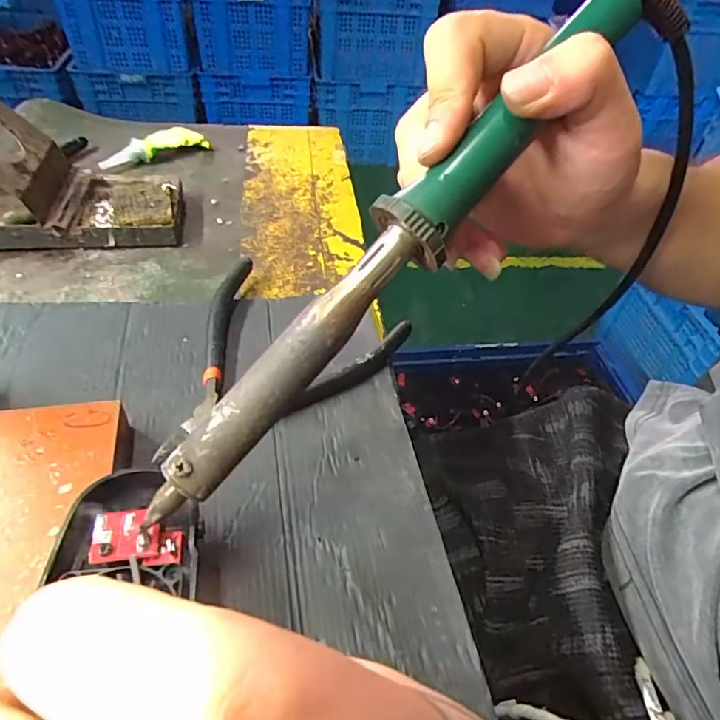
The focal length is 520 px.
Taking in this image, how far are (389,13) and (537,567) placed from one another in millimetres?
1717

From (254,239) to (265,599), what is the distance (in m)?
0.26

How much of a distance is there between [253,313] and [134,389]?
0.281 ft

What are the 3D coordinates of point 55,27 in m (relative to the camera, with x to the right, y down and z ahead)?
(-1.077, -1.174, 1.844)

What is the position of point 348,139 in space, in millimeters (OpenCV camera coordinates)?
(-41, -785, 1857)

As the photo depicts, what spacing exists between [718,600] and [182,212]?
0.41 meters

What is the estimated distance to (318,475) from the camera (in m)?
0.25

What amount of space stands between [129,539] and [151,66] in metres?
1.81

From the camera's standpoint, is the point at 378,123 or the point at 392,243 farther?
the point at 378,123

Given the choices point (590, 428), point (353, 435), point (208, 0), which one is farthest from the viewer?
point (208, 0)

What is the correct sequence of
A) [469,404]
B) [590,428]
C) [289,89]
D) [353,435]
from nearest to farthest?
[353,435]
[590,428]
[469,404]
[289,89]

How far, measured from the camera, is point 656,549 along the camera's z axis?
29.4cm

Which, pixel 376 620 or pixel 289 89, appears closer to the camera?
pixel 376 620

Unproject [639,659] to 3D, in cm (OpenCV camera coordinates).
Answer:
(15.2, 16.3, 28.5)

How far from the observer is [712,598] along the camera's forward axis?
0.26 meters

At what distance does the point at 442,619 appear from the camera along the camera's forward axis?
0.21 meters

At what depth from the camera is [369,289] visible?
0.621 feet

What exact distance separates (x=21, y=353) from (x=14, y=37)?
6.743 feet

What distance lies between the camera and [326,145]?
19.66 inches

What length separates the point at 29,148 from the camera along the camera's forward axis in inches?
13.38

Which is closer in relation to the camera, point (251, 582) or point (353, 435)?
point (251, 582)

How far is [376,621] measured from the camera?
0.20m

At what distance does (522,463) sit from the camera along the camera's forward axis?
14.48 inches
